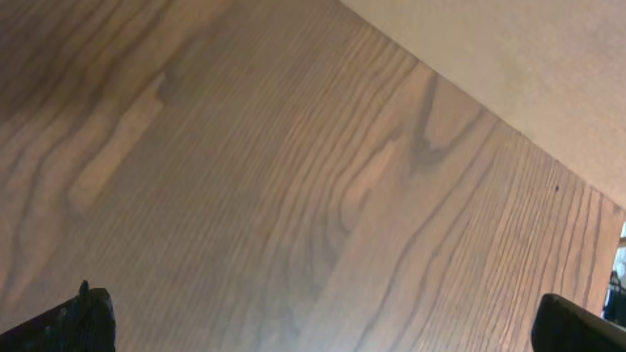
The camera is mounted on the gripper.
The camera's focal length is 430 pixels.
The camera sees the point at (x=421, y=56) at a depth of 16.0 inches.
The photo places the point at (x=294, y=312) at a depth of 12.9 inches.
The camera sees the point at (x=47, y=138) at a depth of 11.9 inches.
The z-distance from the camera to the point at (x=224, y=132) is 13.4 inches.
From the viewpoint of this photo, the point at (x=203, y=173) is 13.0 inches away.
